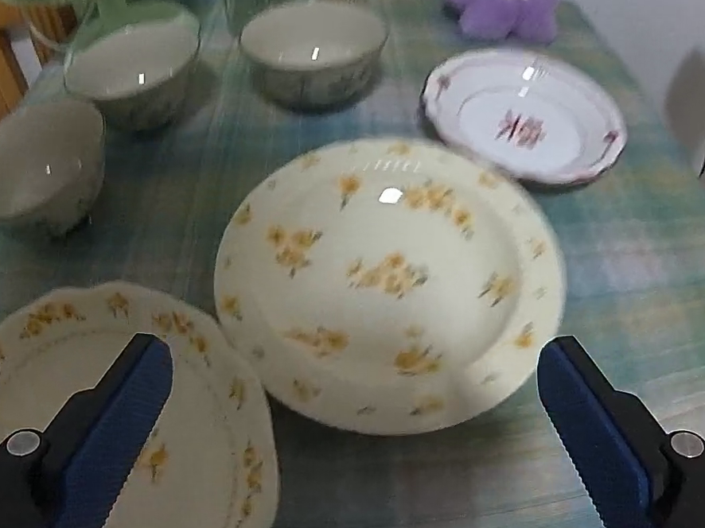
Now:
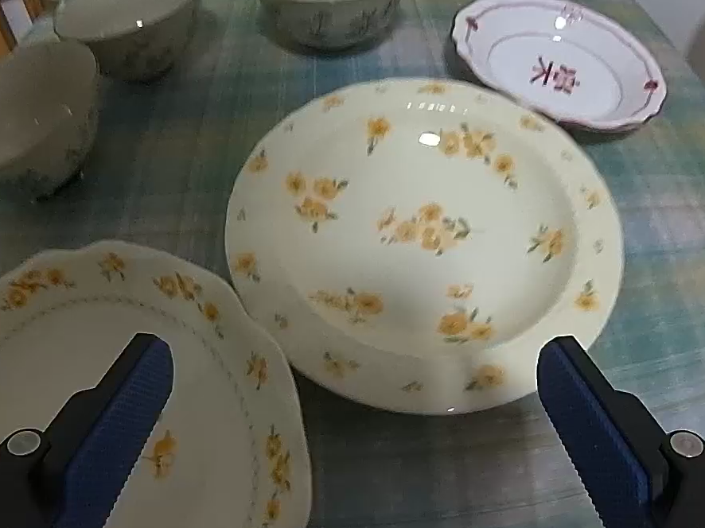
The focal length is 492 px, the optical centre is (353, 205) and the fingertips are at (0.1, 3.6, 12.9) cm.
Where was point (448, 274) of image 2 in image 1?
[406, 315]
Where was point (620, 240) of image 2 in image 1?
[561, 286]
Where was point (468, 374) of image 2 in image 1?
[416, 401]
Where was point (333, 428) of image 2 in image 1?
[299, 444]
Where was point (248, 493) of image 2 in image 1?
[227, 495]
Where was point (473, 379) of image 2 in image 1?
[419, 406]
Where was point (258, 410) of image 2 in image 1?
[237, 426]
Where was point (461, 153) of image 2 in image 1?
[425, 207]
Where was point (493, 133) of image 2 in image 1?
[453, 189]
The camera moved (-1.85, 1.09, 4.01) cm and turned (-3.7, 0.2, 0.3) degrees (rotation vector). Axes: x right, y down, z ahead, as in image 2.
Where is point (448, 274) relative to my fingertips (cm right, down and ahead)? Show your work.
Same point in image 1: (406, 315)
Lens distortion: small
With the camera's turn undone = (406, 315) rotated by (3.7, -0.2, -0.3) degrees = (404, 282)
Disparity in x = 404 - 448 = -44 px
Pixels from centre = 404 - 353 = 51 px
Depth = (focal length * move right - pixels from centre * move ahead) / disparity = (492 * (-1.85) - 51 * 4.01) / (-44) = (-910.2 - 204.51) / (-44) = -1114.71 / (-44) = 25.3 cm
Right of the camera = (x - centre x) * depth / focal length = (448 - 353) * 25.3 / 492 = 4.9 cm
Down from the camera = (y - centre y) * depth / focal length = (274 - 205) * 25.3 / 492 = 3.5 cm
Offset = (right, down, depth) - fingertips = (4.9, 3.5, 25.3) - (0.1, 3.6, 12.9) = (4.8, -0.1, 12.4) cm
Between the fingers? no
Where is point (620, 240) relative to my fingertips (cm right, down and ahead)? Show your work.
Same point in image 1: (561, 286)
Lens distortion: too large to triangulate
Depth ~ 22.9 cm
Right of the camera ~ 13.9 cm
Down from the camera ~ 1.8 cm
Offset = (right, down, depth) - fingertips = (13.9, 1.8, 22.9) - (0.1, 3.6, 12.9) = (13.8, -1.8, 10.0) cm
Between the fingers? no
